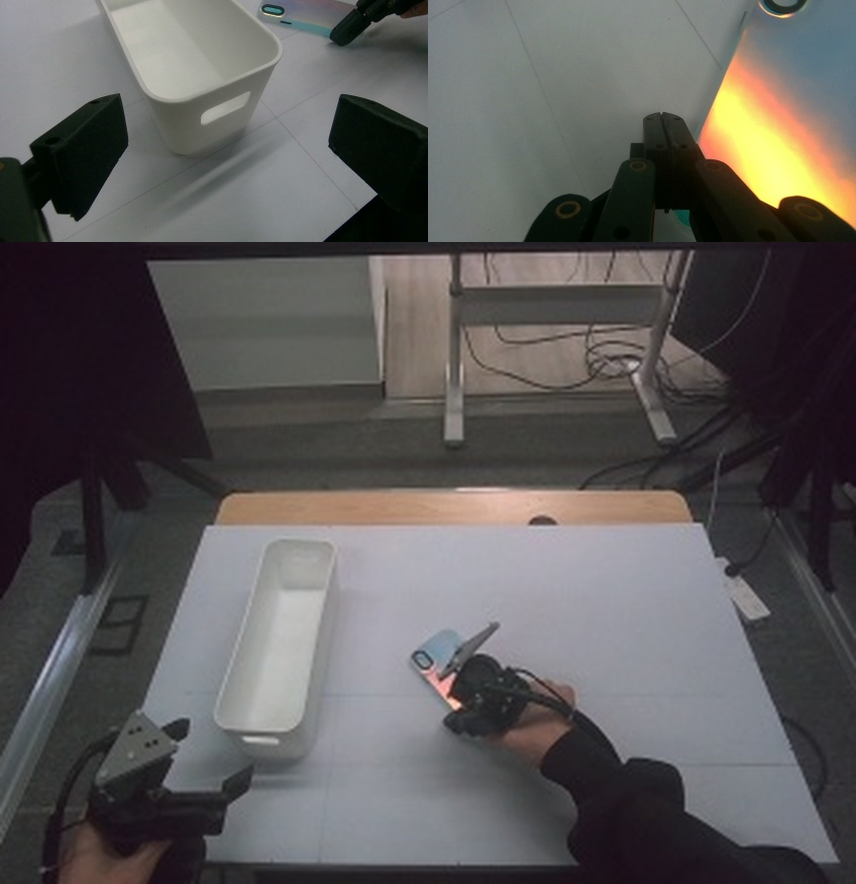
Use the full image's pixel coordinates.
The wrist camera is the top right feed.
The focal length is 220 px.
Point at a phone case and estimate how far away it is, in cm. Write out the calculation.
Location: (791, 91)
Edges: (777, 19), (777, 203)
Span in the image = 203 - 19 = 184 px
Real span ≈ 9.3 cm
Depth = focal length · real span / span in the image = 220 · 9.3 / 184 = 11.1 cm
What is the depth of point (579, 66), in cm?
12.5
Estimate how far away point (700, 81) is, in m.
0.114
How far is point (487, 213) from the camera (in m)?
0.116
